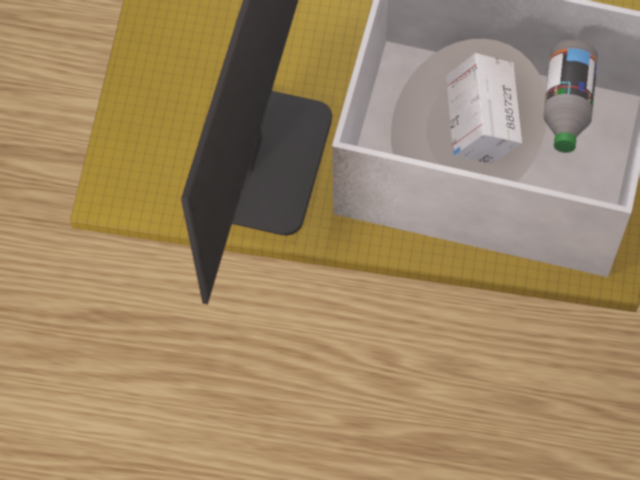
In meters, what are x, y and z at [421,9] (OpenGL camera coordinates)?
(0.146, 0.331, -2.533)

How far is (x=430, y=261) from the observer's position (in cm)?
250.3

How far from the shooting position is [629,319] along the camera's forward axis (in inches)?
126.05

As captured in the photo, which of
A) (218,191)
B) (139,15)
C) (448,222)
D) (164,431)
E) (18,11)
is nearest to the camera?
(218,191)

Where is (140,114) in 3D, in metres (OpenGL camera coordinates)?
(-0.265, 0.185, -2.602)

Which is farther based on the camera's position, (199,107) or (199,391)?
(199,391)

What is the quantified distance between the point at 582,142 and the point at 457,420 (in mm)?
740

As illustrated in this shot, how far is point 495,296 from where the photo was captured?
10.574 ft

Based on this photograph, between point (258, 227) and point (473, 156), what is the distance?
32.7 cm

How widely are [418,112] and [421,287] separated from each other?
741 mm

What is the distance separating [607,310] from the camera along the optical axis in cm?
320.9

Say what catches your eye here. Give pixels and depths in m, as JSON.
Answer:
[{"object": "box", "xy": [483, 109], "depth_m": 2.384}]

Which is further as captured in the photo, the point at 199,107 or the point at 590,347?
the point at 590,347

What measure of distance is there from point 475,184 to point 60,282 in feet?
3.786

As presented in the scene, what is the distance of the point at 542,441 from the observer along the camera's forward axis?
122.57 inches

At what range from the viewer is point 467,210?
2.408 meters

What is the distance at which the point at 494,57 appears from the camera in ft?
8.185

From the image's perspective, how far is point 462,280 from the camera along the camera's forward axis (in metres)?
2.496
